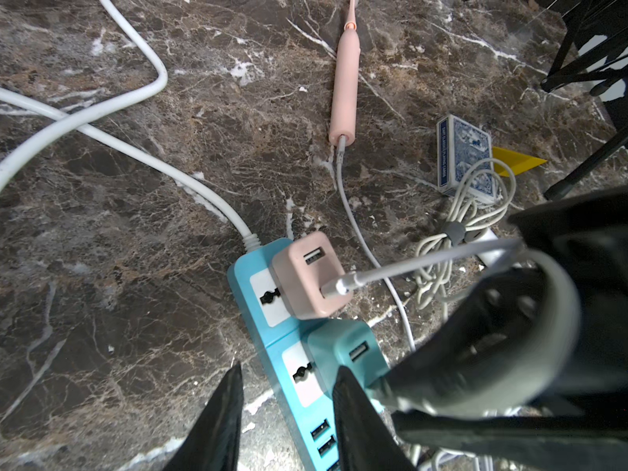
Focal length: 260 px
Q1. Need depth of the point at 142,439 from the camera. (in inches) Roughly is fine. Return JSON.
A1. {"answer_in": 6}

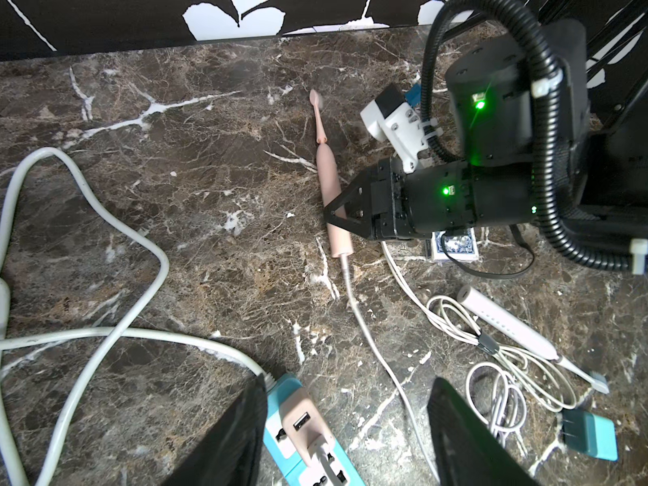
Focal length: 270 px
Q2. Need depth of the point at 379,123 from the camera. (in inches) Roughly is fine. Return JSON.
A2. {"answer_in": 11}

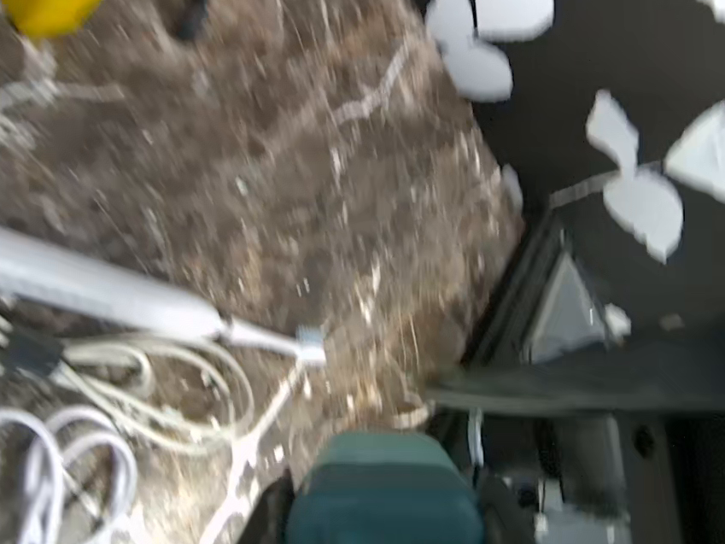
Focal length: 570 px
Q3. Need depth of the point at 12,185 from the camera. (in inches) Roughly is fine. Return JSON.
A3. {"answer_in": 11}

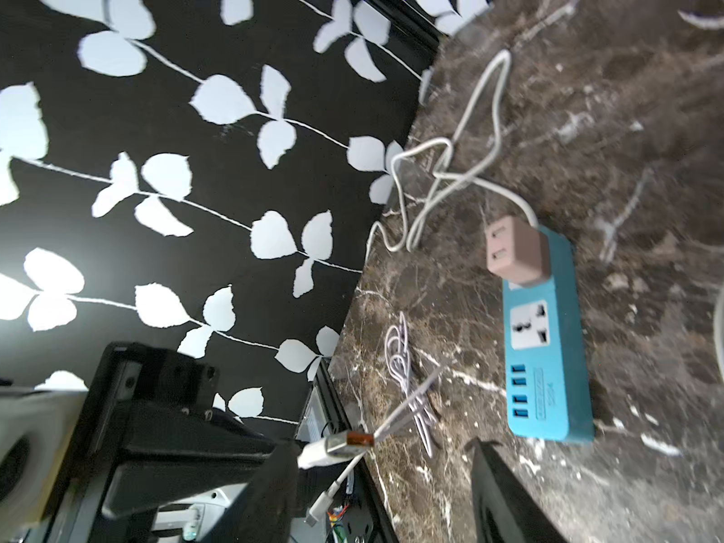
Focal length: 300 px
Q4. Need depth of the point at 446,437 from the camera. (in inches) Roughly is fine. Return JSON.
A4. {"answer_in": 13}

